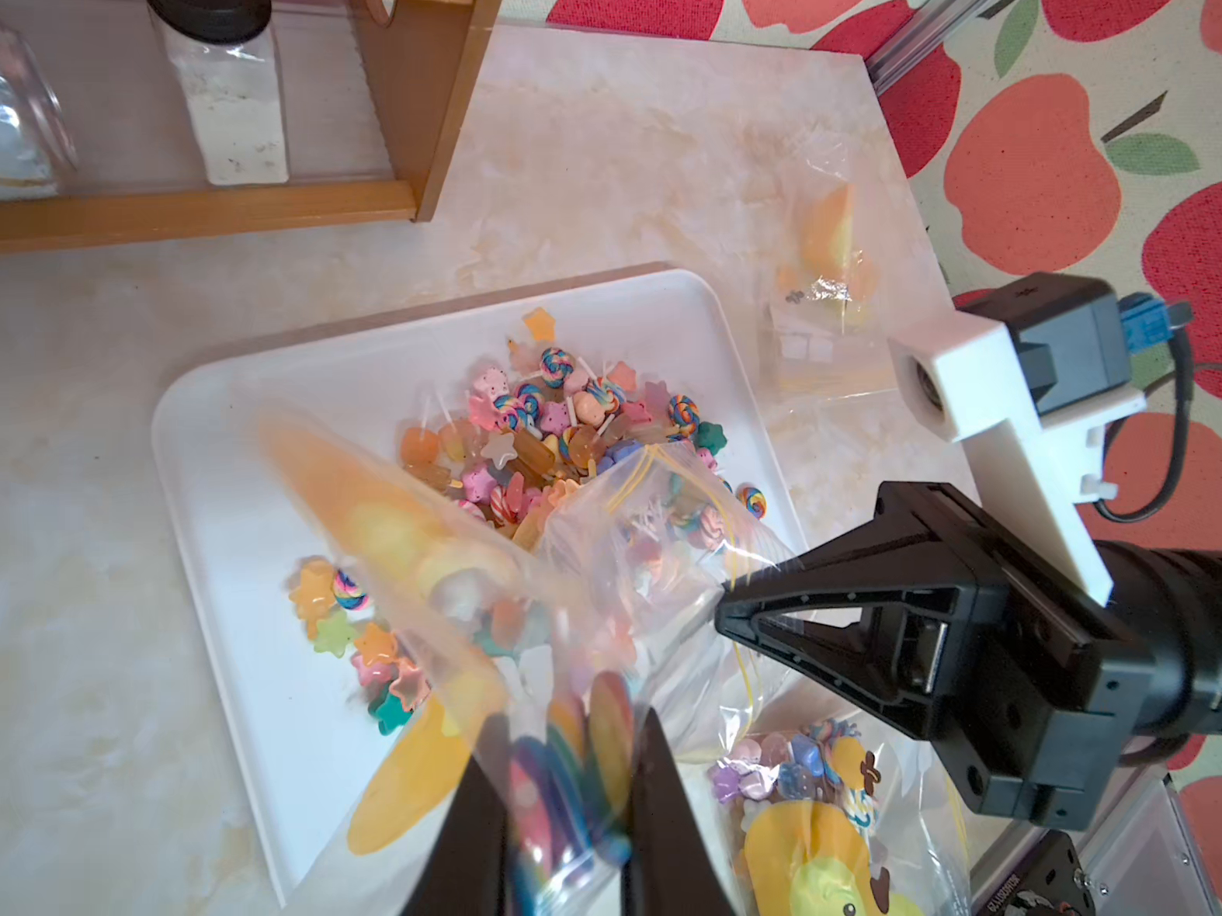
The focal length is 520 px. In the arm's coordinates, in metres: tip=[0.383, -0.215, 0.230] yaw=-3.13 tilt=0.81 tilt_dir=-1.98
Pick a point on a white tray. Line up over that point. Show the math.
White tray: pixel (310, 743)
Going straight down, the gripper lands at: (398, 639)
Offset right in the image ≈ -0.039 m
Offset up in the image ≈ -0.046 m
Image right, in the arm's axes = (cos(yaw), sin(yaw)) = (cos(-3.13), sin(-3.13)) = (-1.000, -0.012)
Image up, in the arm's axes = (-sin(yaw), cos(yaw)) = (0.012, -1.000)
Move = offset right * image right + offset up * image up = -0.039 * (-1.000, -0.012) + (-0.046) * (0.012, -1.000) = (0.038, 0.046) m
New position = tip + move = (0.383, -0.215) + (0.038, 0.046) = (0.421, -0.169) m
Length of the move = sqrt(0.038^2 + 0.046^2) = 0.060 m
Lined up before the move (within 0.02 m)? 0.060 >= 0.02, so no
